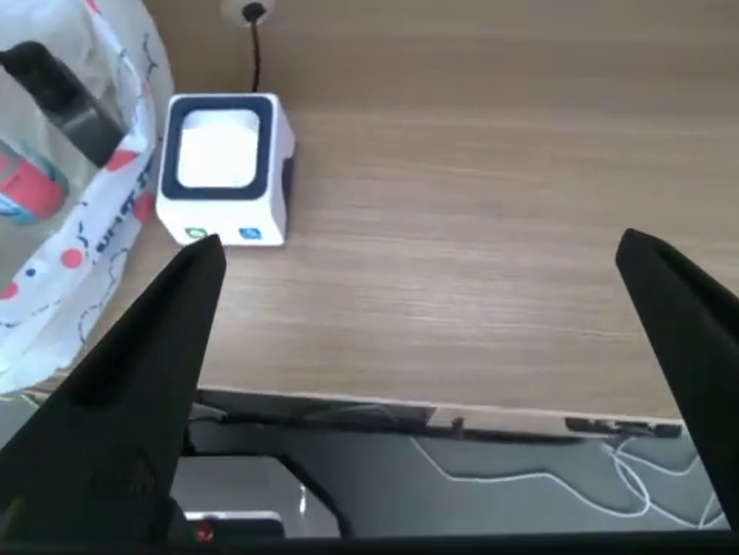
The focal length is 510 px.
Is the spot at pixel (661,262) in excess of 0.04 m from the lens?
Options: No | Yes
Yes

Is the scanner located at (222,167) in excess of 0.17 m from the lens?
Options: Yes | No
Yes

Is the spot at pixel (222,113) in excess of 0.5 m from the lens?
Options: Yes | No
No

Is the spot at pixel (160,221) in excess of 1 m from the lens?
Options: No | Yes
No

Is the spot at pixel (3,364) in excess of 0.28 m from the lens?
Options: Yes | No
Yes

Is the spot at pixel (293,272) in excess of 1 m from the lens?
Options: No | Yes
No

